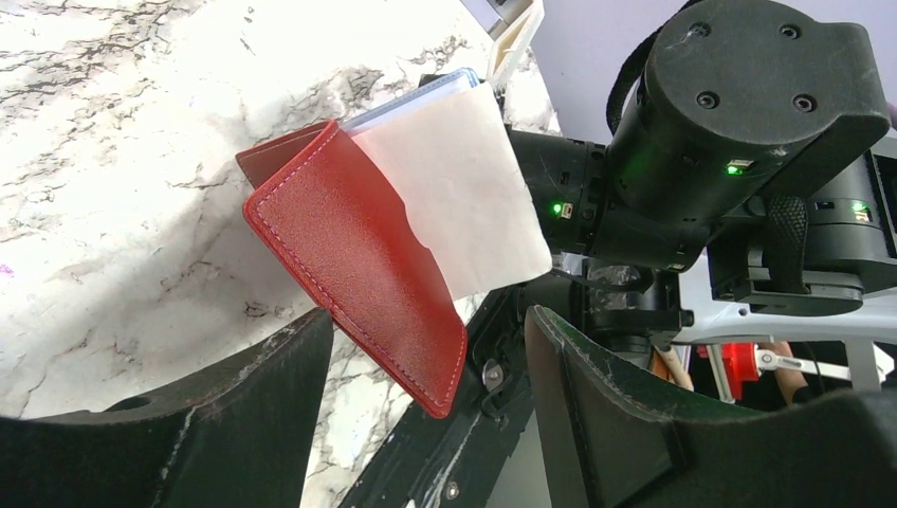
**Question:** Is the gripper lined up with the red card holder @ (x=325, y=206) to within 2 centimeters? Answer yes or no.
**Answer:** no

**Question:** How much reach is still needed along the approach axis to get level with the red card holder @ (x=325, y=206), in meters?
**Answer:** around 0.029 meters

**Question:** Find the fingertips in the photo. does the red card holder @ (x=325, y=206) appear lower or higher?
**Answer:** higher

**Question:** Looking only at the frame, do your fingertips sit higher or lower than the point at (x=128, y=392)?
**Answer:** higher

